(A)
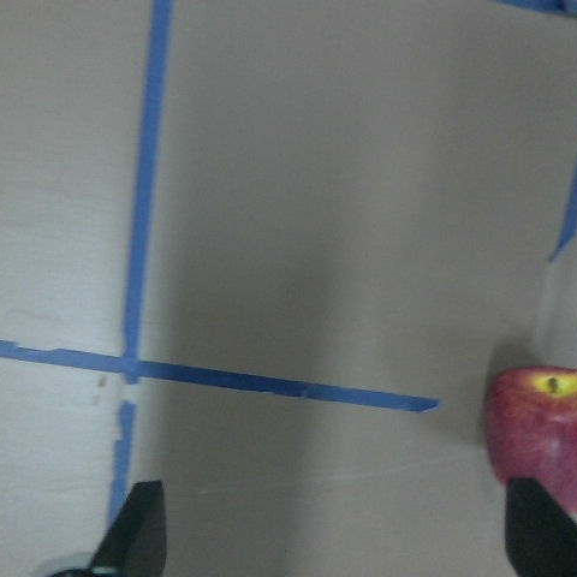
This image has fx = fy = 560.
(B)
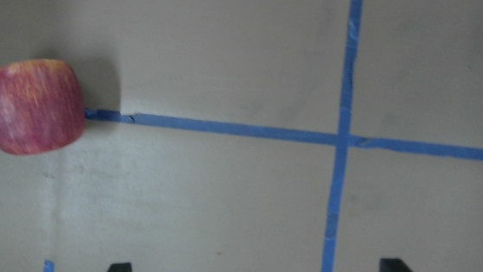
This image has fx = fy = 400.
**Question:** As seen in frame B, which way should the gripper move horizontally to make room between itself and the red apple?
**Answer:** right

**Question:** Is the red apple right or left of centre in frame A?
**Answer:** right

